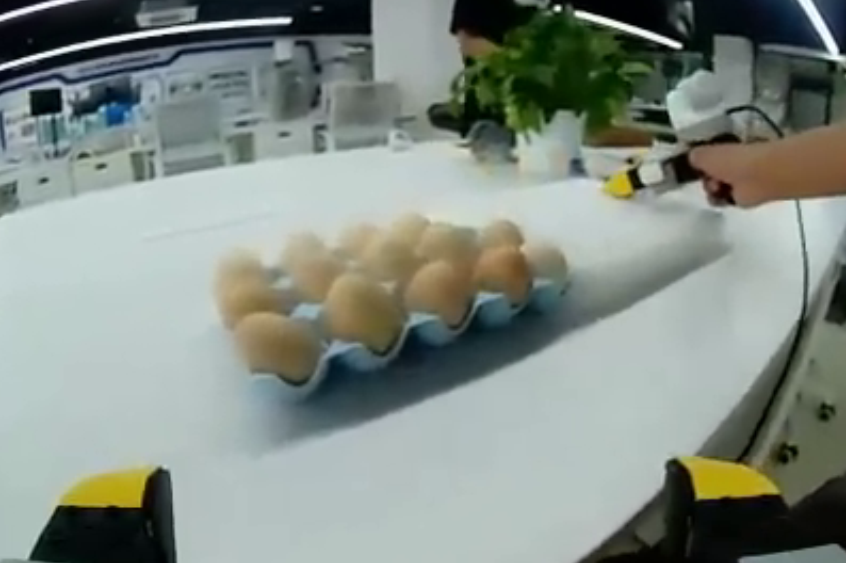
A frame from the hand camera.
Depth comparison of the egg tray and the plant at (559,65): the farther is the plant.
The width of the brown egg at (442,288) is 1.4 in.
